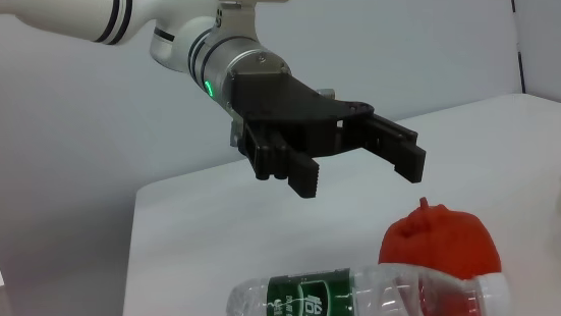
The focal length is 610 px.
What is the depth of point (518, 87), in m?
0.97
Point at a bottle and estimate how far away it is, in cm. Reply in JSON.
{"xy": [384, 296], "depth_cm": 37.9}
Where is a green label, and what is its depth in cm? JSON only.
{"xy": [309, 301], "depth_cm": 37.8}
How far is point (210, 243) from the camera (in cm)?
63.3
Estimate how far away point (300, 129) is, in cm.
38.3
